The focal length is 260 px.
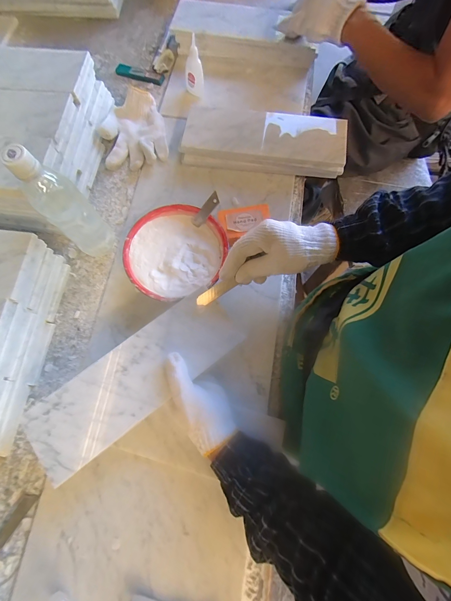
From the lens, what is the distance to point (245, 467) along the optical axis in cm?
30.5

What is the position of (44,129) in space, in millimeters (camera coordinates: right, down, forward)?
(-299, -284, 428)

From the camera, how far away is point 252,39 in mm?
535

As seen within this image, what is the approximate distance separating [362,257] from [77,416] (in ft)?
1.36

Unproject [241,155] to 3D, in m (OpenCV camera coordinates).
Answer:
(0.029, -0.268, 0.478)

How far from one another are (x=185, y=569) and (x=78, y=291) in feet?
1.47

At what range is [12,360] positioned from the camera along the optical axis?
37.4 cm

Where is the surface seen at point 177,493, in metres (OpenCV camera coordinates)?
(-0.068, 0.277, 0.370)

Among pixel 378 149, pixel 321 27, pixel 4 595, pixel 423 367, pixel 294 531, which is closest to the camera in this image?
pixel 423 367

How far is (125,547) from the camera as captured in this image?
35.3cm

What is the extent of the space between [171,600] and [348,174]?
35.69 inches

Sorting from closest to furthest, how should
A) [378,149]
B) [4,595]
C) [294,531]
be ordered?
[294,531], [4,595], [378,149]

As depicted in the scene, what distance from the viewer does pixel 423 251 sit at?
22.2 cm

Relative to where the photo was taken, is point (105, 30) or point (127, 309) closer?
point (127, 309)

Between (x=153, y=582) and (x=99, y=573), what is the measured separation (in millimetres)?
73

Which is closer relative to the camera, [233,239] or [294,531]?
[294,531]

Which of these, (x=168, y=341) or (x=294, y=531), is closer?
(x=294, y=531)

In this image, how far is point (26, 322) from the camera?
391 millimetres

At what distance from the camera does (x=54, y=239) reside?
0.48m

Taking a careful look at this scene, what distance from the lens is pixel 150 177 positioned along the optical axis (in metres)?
0.51

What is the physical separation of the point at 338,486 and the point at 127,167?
597 millimetres

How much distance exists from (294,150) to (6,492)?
28.44 inches

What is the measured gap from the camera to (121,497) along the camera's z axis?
1.210 ft
